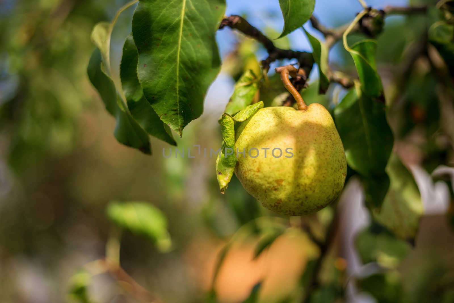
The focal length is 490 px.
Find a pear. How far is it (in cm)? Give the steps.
Location: (295, 162)
Edges: (244, 121), (336, 196)
Apparent span = √((336 - 244)² + (196 - 121)²) = 119 px
Physical span ≈ 6.9 cm
Distance from the camera = focal length · physical span / apparent span = 490 · 6.9 / 119 = 28.4 cm
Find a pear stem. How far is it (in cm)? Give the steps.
Location: (290, 86)
Edges: (283, 66), (303, 110)
Apparent span = √((303 - 283)² + (110 - 66)²) = 48 px
Physical span ≈ 3.0 cm
Distance from the camera = focal length · physical span / apparent span = 490 · 3.0 / 48 = 30.6 cm
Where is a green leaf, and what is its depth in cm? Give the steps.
Location: (138, 96)
Edges: (124, 42), (169, 143)
Apparent span = √((169 - 124)² + (143 - 42)²) = 111 px
Physical span ≈ 6.9 cm
Distance from the camera = focal length · physical span / apparent span = 490 · 6.9 / 111 = 30.5 cm
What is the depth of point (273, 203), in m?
0.287
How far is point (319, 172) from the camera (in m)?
0.282
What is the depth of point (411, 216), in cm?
43.1
